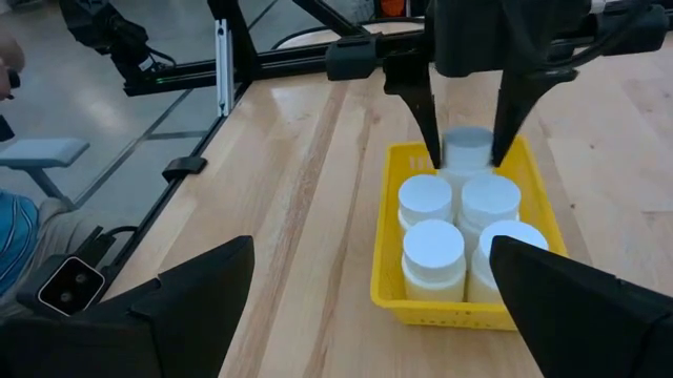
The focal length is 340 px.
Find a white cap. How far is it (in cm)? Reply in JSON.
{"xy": [433, 243], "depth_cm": 20.3}
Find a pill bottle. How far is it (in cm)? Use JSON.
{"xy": [491, 193], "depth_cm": 22.0}
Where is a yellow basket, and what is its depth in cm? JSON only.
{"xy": [407, 162], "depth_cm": 30.0}
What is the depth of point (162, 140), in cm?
220.6
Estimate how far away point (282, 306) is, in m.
0.277
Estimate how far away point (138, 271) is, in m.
0.337
